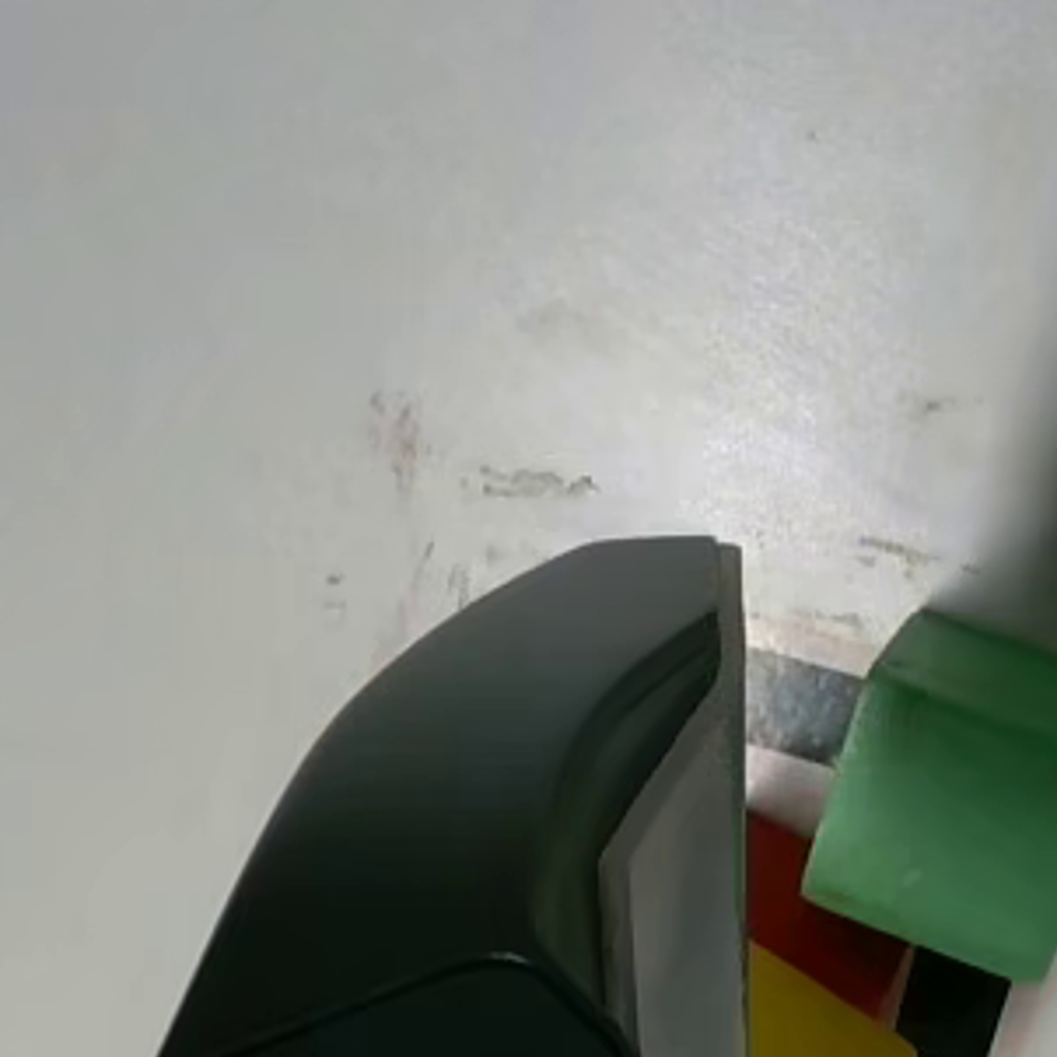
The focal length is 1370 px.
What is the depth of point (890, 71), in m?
0.206
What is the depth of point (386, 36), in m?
0.229
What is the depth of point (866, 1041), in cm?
21.8
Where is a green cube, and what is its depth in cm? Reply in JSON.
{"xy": [988, 750], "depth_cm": 19.7}
